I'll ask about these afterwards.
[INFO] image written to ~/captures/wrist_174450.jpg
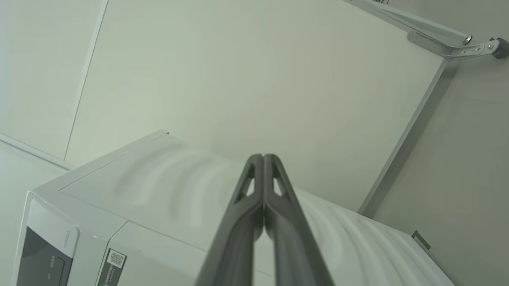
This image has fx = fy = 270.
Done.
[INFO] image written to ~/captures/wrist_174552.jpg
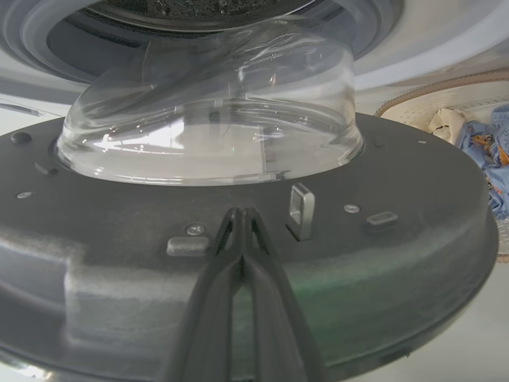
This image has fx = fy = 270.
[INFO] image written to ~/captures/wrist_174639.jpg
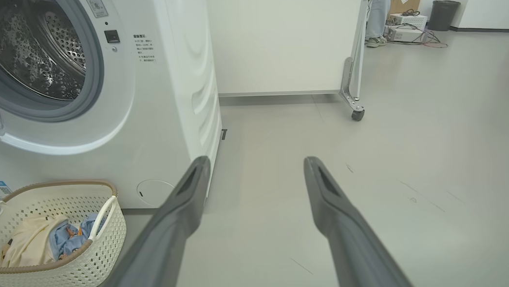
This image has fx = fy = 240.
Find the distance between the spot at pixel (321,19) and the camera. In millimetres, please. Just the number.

964

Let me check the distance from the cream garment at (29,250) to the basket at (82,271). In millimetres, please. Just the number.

163

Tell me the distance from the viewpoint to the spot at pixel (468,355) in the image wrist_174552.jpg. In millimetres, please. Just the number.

454

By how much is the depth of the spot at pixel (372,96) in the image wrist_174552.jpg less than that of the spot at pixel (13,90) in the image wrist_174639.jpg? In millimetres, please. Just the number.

97

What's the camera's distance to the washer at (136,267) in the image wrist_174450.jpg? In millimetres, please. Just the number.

316

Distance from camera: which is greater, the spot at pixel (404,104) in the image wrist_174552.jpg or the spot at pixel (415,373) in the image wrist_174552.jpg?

spot at pixel (415,373) in the image wrist_174552.jpg

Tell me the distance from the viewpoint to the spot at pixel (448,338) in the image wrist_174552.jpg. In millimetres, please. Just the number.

493

